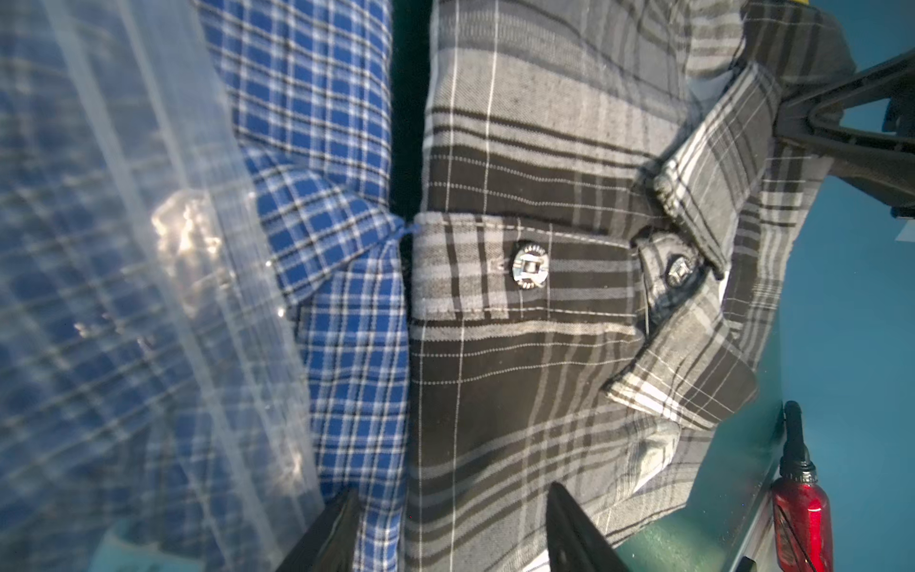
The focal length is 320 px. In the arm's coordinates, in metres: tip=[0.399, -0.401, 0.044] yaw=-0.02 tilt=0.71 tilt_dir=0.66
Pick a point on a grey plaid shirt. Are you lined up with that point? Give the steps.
Grey plaid shirt: at (534, 148)
Spot straight below the gripper: (452, 468)
Gap right in the picture ≈ 0.023 m
Gap up in the picture ≈ 0.090 m
Picture right, in the arm's axes = (cos(yaw), sin(yaw)) = (cos(-0.02), sin(-0.02)) = (1.000, -0.020)
Picture up, in the arm's axes = (-sin(yaw), cos(yaw)) = (0.020, 1.000)
Move = gap right × picture right + gap up × picture up = 0.023 × (1.000, -0.020) + 0.090 × (0.020, 1.000) = (0.025, 0.090) m
New position = tip + move = (0.399, -0.401) + (0.025, 0.090) = (0.424, -0.311) m
Length of the move = √(0.025² + 0.090²) = 0.093 m
Lined up (within 0.02 m)? 0.093 ≥ 0.02, so no
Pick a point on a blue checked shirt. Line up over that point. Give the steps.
Blue checked shirt: at (337, 125)
Spot straight below the gripper: (452, 468)
Gap right in the picture ≈ -0.031 m
Gap up in the picture ≈ 0.089 m
Picture right, in the arm's axes = (cos(yaw), sin(yaw)) = (cos(-0.02), sin(-0.02)) = (1.000, -0.020)
Picture up, in the arm's axes = (-sin(yaw), cos(yaw)) = (0.020, 1.000)
Move = gap right × picture right + gap up × picture up = -0.031 × (1.000, -0.020) + 0.089 × (0.020, 1.000) = (-0.029, 0.090) m
New position = tip + move = (0.399, -0.401) + (-0.029, 0.090) = (0.370, -0.311) m
Length of the move = √((-0.029)² + 0.090²) = 0.095 m
Lined up before the move (within 0.02 m)? 0.095 ≥ 0.02, so no
